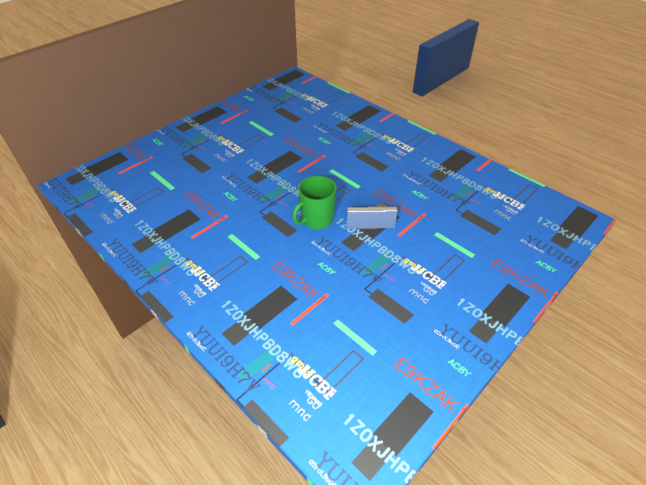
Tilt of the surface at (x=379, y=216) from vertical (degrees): 0°
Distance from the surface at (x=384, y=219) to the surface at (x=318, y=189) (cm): 17.4 cm
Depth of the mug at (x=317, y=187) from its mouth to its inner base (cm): 9.0 cm
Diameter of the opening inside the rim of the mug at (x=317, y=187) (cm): 8.0 cm
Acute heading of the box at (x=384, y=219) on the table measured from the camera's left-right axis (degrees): 1°
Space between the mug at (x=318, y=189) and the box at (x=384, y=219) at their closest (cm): 3.2 cm
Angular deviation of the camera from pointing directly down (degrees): 43°
